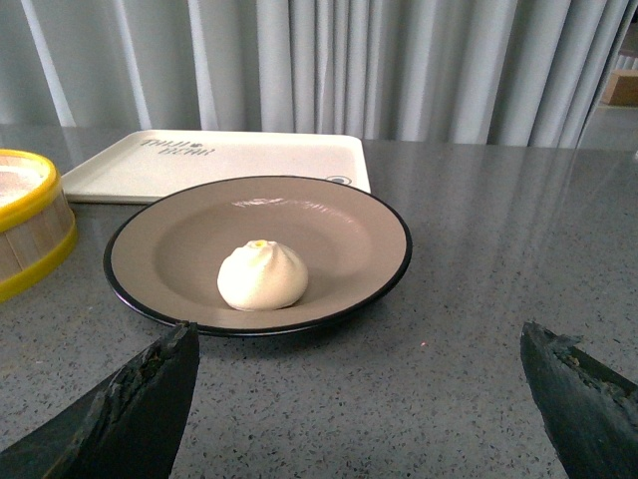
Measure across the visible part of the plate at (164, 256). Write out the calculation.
Real size ≈ 21.3 cm
Edges: (104, 264), (411, 247)
Size in pixels = √((411 − 104)² + (264 − 247)²) = 307 px
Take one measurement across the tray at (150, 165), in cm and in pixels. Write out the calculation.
Real size ≈ 41.0 cm
Edges: (72, 170), (363, 156)
Size in pixels = √((363 − 72)² + (170 − 156)²) = 291 px
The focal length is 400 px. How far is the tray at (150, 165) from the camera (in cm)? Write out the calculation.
Distance from the camera = focal length × real size / size in pixels = 400 × 41.0 / 291 = 56.4 cm
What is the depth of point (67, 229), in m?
0.369
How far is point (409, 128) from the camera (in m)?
0.708
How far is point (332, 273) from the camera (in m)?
0.316
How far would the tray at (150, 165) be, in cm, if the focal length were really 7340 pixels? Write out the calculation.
Distance from the camera = focal length × real size / size in pixels = 7340 × 41.0 / 291 = 1034.2 cm
